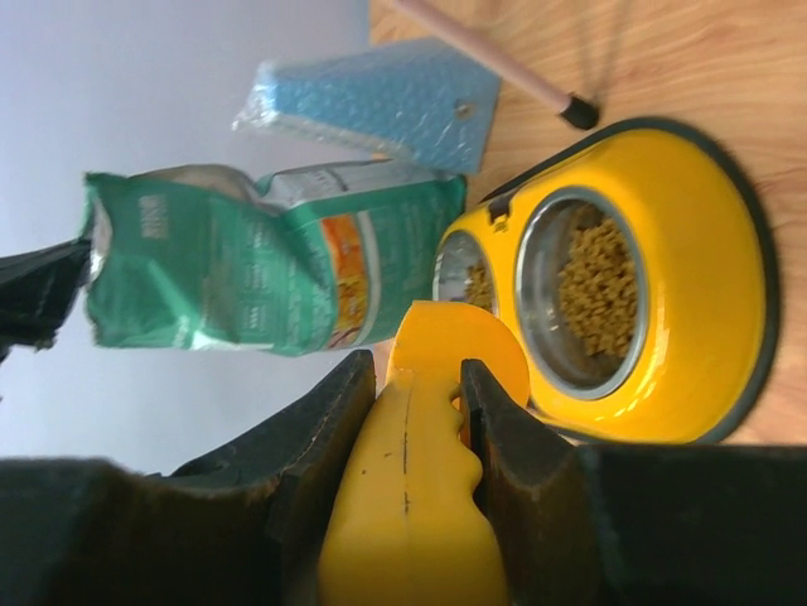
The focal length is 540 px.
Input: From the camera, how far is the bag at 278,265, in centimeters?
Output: about 48.4cm
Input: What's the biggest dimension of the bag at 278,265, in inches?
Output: about 11.9in
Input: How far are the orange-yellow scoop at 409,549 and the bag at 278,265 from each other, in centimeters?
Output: about 44.6cm
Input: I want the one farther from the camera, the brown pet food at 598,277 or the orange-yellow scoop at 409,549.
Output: the brown pet food
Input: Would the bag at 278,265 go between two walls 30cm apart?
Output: yep
